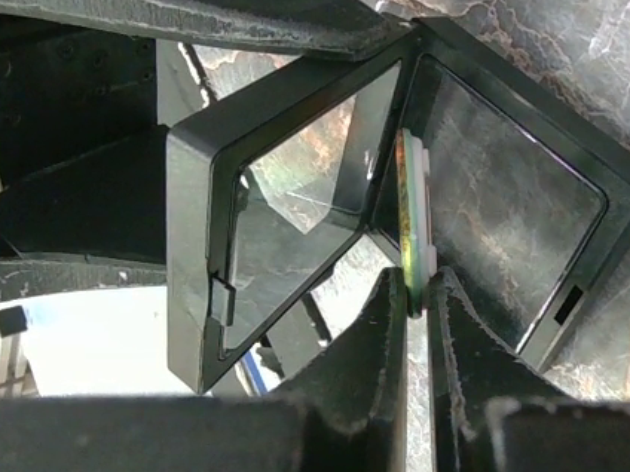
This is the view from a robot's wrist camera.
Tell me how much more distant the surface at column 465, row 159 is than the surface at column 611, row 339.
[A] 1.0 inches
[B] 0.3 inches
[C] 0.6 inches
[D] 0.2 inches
A
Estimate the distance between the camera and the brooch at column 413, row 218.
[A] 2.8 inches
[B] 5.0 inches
B
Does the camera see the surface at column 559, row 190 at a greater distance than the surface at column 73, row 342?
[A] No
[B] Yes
A
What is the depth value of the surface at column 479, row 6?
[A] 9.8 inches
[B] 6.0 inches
B
